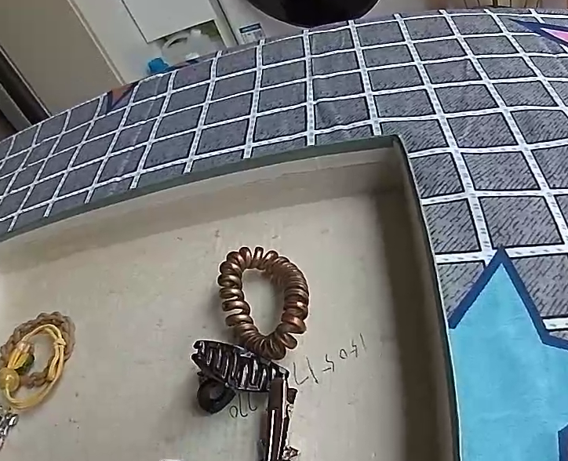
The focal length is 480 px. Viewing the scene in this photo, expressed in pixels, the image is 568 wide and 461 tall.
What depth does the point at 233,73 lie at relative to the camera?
0.417 metres

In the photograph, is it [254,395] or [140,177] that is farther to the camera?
[140,177]

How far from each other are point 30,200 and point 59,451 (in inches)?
10.30

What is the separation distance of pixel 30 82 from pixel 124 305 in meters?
1.098

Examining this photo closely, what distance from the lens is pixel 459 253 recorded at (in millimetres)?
218

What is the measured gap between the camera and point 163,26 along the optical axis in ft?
4.599

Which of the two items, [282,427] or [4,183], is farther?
[4,183]

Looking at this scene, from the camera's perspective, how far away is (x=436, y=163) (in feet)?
0.863

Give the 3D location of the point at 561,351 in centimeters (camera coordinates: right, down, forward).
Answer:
(11.5, 4.1, 17.0)

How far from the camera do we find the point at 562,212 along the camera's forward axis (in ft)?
0.718

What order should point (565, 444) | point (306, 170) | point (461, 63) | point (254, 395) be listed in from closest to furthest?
point (565, 444)
point (254, 395)
point (306, 170)
point (461, 63)

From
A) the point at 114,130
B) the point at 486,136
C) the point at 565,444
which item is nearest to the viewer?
the point at 565,444

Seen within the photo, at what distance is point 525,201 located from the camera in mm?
228

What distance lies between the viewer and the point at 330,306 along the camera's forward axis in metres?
0.212

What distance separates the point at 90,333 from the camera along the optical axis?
0.798 feet

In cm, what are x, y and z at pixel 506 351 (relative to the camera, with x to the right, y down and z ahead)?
(9.2, 4.4, 17.8)

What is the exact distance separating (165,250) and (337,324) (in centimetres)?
11.6

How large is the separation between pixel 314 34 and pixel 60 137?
269mm

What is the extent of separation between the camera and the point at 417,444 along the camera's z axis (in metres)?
0.158

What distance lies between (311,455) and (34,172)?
0.387 metres

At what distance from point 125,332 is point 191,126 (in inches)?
7.59

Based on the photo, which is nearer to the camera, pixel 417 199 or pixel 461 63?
pixel 417 199

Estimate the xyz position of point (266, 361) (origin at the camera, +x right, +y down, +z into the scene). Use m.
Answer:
(-0.007, 0.052, 0.187)
